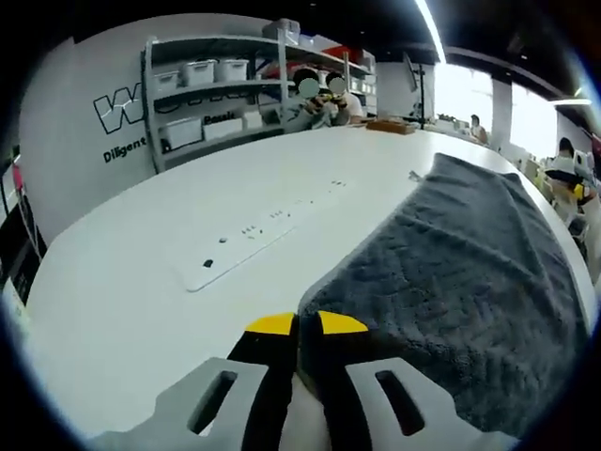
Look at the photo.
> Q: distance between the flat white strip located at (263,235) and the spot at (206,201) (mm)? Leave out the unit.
151
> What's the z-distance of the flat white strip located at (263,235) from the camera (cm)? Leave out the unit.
20.4
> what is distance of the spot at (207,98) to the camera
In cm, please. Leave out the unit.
184.2
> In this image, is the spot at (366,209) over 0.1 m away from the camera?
yes
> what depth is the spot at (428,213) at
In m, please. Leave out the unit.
0.212
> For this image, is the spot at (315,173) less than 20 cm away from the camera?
no
